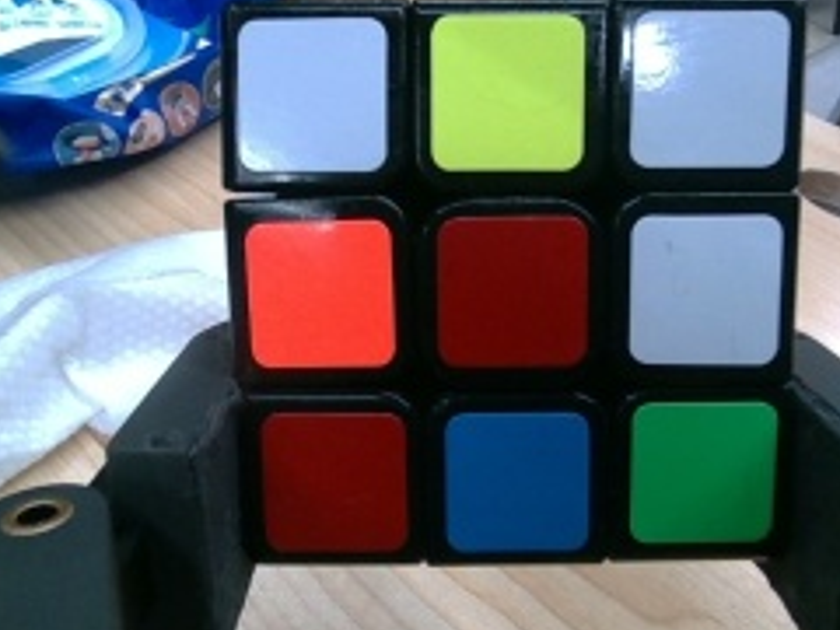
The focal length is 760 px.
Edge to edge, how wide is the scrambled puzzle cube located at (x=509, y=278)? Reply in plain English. Around 5.7 cm, I'd say.
